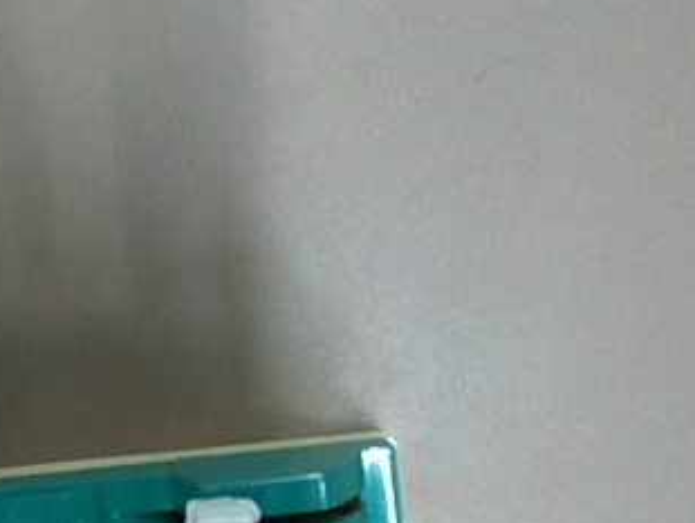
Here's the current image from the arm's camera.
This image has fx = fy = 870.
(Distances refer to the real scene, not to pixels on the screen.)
Measured point to point, pixel [171, 456] and pixel [689, 171] are 15.3 centimeters apart.
The range from the camera to pixel [131, 353] is 22.0 centimeters.
Pixel [133, 409] and pixel [317, 326] are 5.3 centimeters apart.
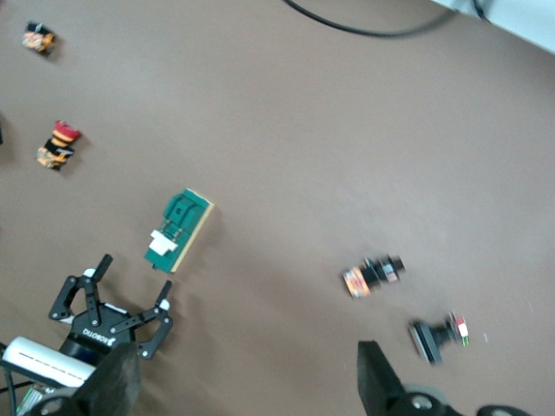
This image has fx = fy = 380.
Measured point to point, pixel [509, 275] and pixel [177, 333] are 46.5 centimeters apart.
The range from the camera to pixel [553, 331] is 46.1 centimeters.
Pixel [46, 188] and pixel [553, 331] are 77.2 centimeters apart.
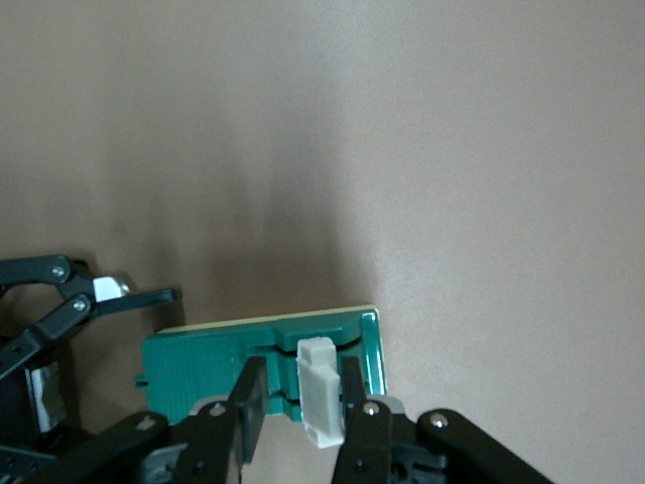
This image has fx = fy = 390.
Measured point to point, pixel [551, 68] and pixel [463, 382] are 18.7 centimeters apart.
The range from the camera to pixel [238, 172] is 22.4 centimeters.
Pixel [76, 369] and pixel [238, 172] are 14.7 centimeters apart.
